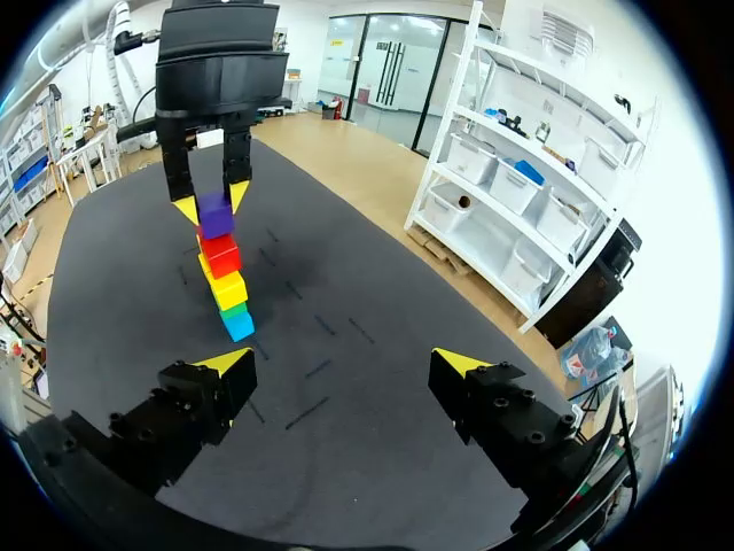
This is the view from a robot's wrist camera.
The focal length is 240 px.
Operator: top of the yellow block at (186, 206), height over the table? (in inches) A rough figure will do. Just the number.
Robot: 7
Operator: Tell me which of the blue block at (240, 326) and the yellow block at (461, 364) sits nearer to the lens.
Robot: yellow block
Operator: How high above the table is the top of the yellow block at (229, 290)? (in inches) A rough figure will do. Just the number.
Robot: 4
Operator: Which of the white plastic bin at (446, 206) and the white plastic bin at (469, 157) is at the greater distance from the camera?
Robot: white plastic bin at (446, 206)
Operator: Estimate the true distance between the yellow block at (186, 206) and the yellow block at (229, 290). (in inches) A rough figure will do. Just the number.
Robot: 3
